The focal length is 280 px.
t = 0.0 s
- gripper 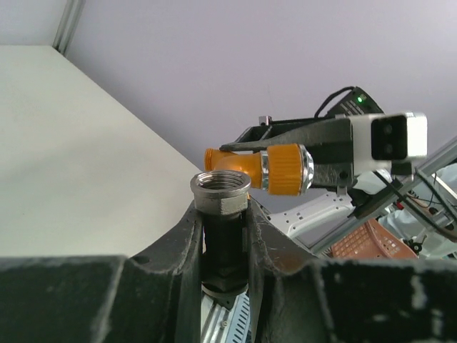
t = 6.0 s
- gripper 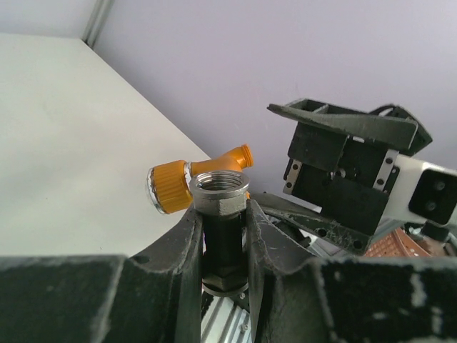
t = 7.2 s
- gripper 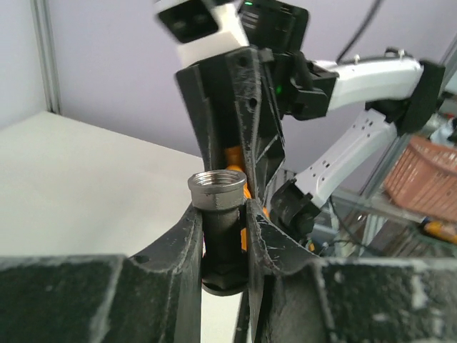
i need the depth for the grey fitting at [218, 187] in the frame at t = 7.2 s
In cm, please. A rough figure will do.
11 centimetres

